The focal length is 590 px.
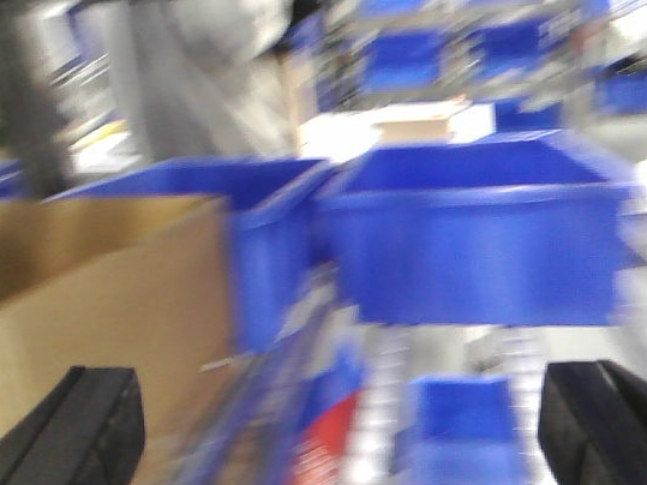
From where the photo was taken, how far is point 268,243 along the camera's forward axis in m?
0.639

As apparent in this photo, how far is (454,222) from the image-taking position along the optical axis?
67.1 centimetres

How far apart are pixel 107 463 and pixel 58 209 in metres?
0.598

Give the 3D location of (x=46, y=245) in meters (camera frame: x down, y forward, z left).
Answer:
(0.003, 0.659, 0.305)

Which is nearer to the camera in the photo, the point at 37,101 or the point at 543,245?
the point at 543,245

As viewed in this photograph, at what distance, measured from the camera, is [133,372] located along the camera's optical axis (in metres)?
0.119

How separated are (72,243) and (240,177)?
0.372m

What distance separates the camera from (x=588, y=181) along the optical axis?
2.467ft

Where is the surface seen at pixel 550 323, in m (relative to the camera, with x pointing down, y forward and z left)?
(0.095, 0.694, -0.265)

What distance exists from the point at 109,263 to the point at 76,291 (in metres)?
0.038

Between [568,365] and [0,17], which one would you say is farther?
[0,17]

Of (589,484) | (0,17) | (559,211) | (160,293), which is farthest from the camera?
(0,17)

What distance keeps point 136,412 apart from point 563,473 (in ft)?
0.269

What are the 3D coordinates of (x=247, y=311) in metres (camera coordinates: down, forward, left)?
(0.078, 0.667, 0.085)

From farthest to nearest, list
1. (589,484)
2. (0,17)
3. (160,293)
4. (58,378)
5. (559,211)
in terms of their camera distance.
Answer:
(0,17) > (559,211) > (160,293) > (58,378) > (589,484)

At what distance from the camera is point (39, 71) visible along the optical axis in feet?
2.676

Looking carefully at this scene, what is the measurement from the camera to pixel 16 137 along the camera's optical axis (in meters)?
0.808

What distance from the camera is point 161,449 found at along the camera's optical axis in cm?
48.0

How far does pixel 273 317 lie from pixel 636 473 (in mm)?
599

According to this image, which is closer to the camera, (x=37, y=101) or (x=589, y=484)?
(x=589, y=484)

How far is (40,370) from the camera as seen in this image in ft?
1.140

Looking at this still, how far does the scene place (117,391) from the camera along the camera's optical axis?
0.111m

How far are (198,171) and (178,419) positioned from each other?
1.768 ft
